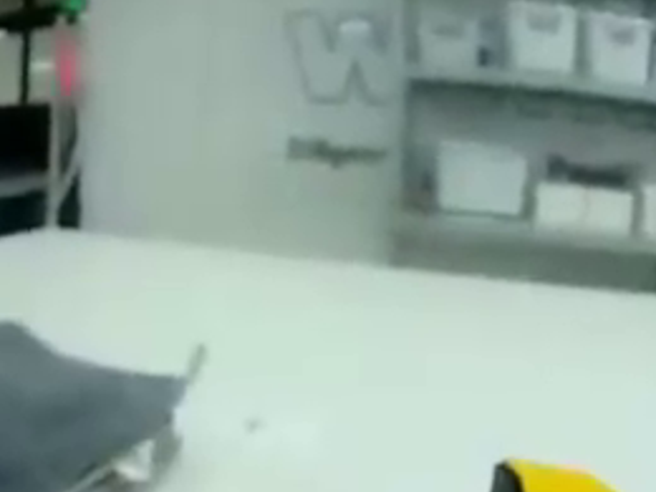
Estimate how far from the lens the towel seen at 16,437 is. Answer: 8.9 inches.
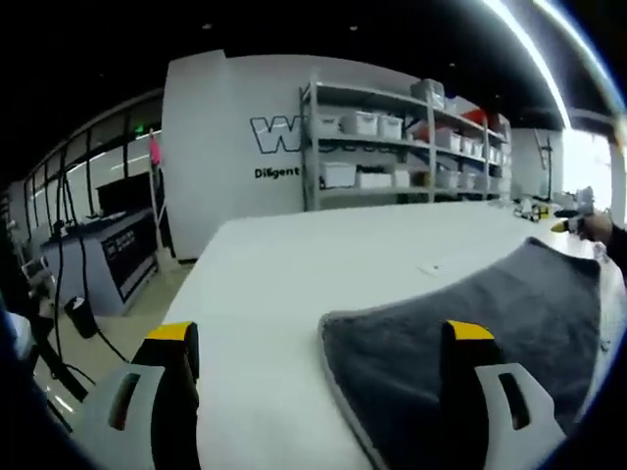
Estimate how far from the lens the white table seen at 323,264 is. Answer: 15.6 inches.
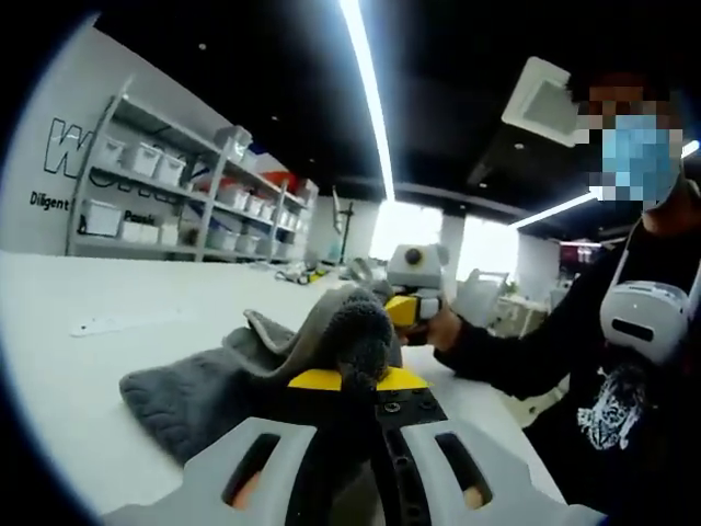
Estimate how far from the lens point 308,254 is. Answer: 231.2 inches.
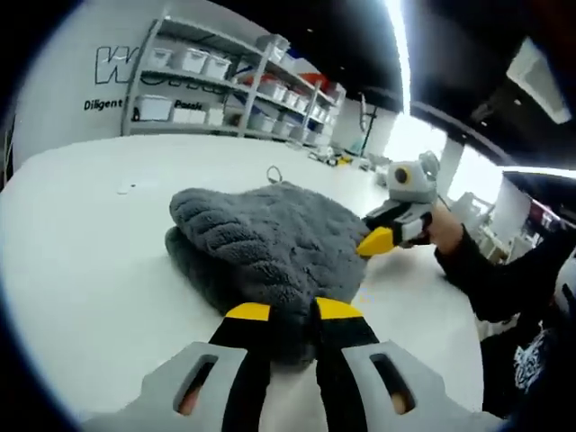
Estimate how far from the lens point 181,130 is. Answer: 82.0 inches.
